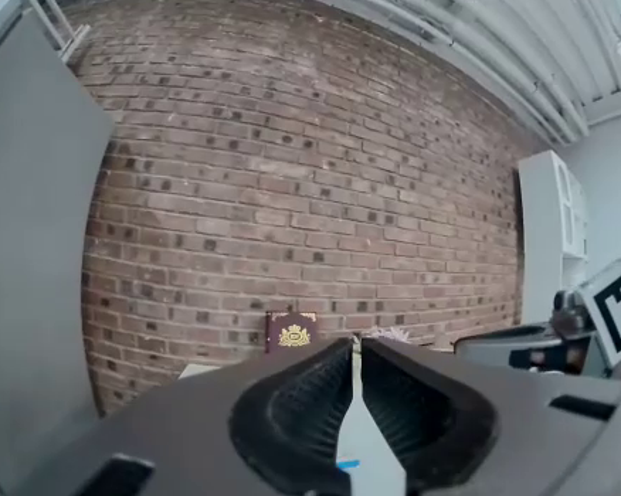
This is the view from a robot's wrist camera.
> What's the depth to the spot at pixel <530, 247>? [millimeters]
898 millimeters
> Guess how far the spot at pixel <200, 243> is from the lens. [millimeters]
687 millimeters
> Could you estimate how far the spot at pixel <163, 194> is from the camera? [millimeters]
662 millimeters
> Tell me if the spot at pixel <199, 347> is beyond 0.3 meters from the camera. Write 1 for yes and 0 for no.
1
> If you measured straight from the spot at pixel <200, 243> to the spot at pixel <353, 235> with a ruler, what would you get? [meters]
0.533 meters
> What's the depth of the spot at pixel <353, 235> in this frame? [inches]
31.0 inches
